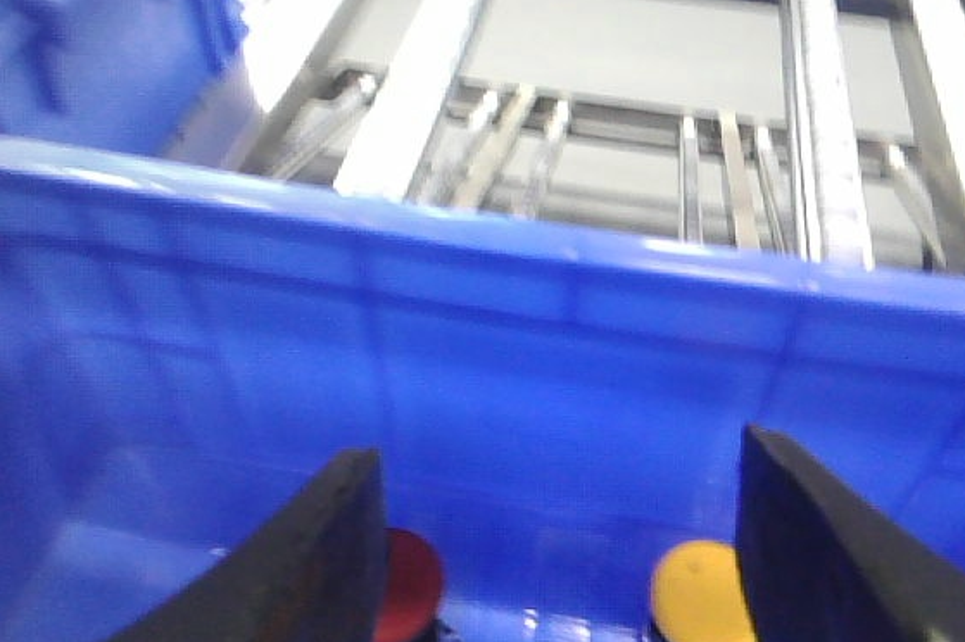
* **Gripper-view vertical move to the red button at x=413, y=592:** Down.
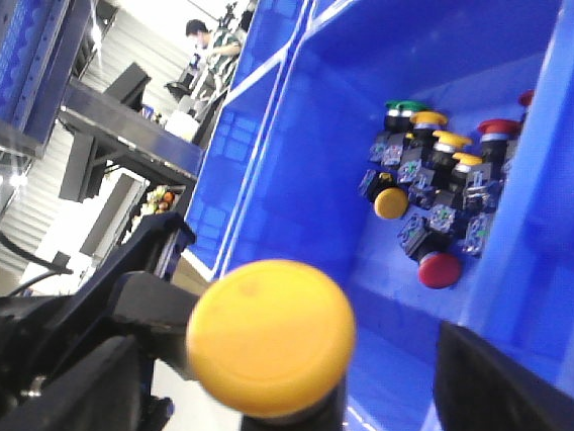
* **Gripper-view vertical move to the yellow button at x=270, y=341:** Up.
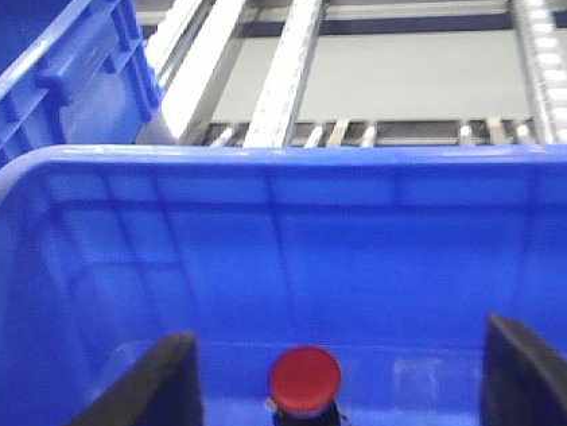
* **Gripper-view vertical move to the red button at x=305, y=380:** Down.
